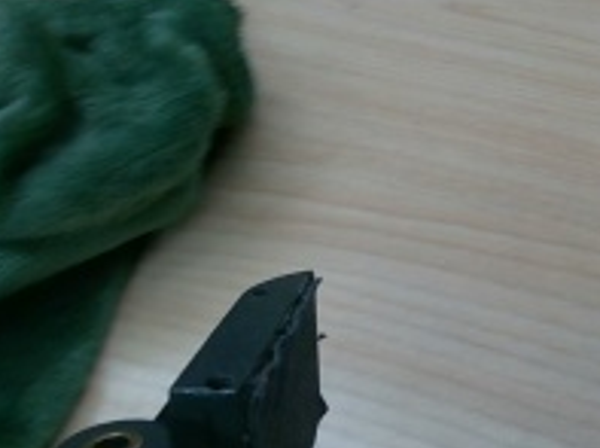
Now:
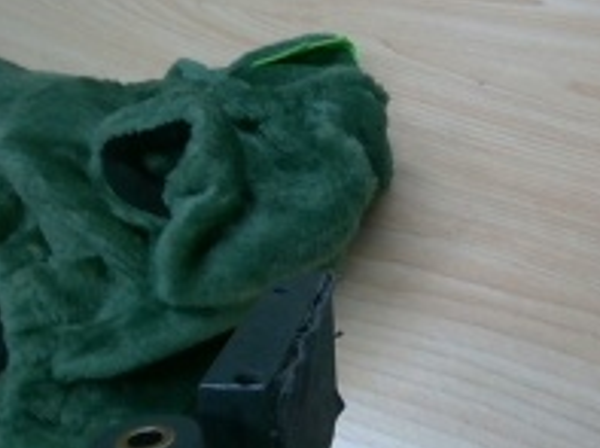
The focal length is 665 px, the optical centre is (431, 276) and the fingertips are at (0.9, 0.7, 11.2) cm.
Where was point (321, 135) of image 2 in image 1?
[156, 43]
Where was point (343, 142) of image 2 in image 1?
[180, 48]
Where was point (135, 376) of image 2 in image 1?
out of view
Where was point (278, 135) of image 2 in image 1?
[113, 52]
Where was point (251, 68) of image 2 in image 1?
out of view
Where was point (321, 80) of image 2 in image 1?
out of view
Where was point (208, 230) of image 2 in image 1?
[20, 148]
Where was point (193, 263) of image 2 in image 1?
[5, 188]
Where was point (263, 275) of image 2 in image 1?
[94, 198]
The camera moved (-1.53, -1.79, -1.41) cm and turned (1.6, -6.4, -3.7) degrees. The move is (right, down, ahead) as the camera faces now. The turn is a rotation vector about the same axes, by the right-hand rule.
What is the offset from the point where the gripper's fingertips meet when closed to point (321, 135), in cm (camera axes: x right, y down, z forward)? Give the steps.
Match in image 1: (156, 43)
Lens distortion: small
With the camera's turn undone = (156, 43) rotated by (-1.6, 6.4, 3.7) degrees = (256, 58)
Parallax in y = 58 − 135 = -77 px
Pixels from centre = 58 − 276 = -218 px
Depth = (focal length × move down − pixels from centre × move ahead) / parallax = (665 × (-1.79) − (-218) × (-1.41)) / (-77) = (-1190.35 − 307.38) / (-77) = -1497.73 / (-77) = 19.5 cm
Right of the camera = (x − centre x) × depth / focal length = (321 − 431) × 19.5 / 665 = -3.2 cm
Down from the camera = (y − centre y) × depth / focal length = (135 − 276) × 19.5 / 665 = -4.1 cm
From the fingertips = (right, down, depth) − fingertips = (-3.2, -4.1, 19.5) − (0.9, 0.7, 11.2) = (-4.1, -4.8, 8.3) cm
Between the fingers? no
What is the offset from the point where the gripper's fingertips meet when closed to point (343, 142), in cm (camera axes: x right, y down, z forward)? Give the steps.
Match in image 1: (180, 48)
Lens distortion: small
With the camera's turn undone = (180, 48) rotated by (-1.6, 6.4, 3.7) degrees = (277, 63)
Parallax in y = 63 − 142 = -79 px
Pixels from centre = 63 − 276 = -213 px
Depth = (focal length × move down − pixels from centre × move ahead) / parallax = (665 × (-1.79) − (-213) × (-1.41)) / (-79) = (-1190.35 − 300.33) / (-79) = -1490.68 / (-79) = 18.9 cm
Right of the camera = (x − centre x) × depth / focal length = (343 − 431) × 18.9 / 665 = -2.5 cm
Down from the camera = (y − centre y) × depth / focal length = (142 − 276) × 18.9 / 665 = -3.8 cm
From the fingertips = (right, down, depth) − fingertips = (-2.5, -3.8, 18.9) − (0.9, 0.7, 11.2) = (-3.4, -4.5, 7.7) cm
Between the fingers? no
